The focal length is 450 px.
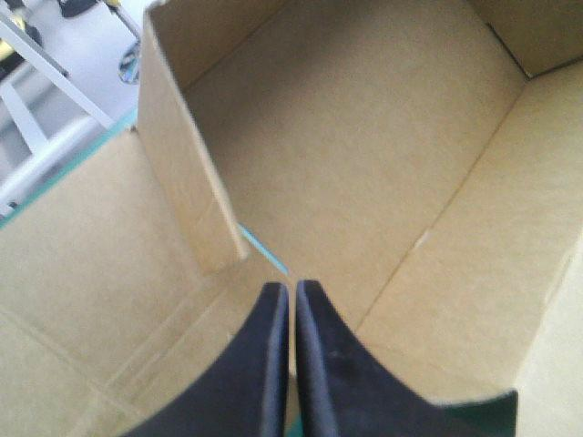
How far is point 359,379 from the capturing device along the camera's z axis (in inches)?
2.87

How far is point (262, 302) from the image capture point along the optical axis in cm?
10.3

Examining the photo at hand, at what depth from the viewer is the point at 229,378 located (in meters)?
0.073

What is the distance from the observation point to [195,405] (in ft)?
0.214

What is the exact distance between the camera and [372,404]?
6.5 cm

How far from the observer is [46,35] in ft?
8.637

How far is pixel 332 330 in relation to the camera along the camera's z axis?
90 millimetres

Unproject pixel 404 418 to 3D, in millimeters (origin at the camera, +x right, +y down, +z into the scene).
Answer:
(16, 30, 61)

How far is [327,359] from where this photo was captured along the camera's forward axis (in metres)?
0.079

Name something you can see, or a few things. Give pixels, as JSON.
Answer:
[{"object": "box floor", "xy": [364, 164]}]
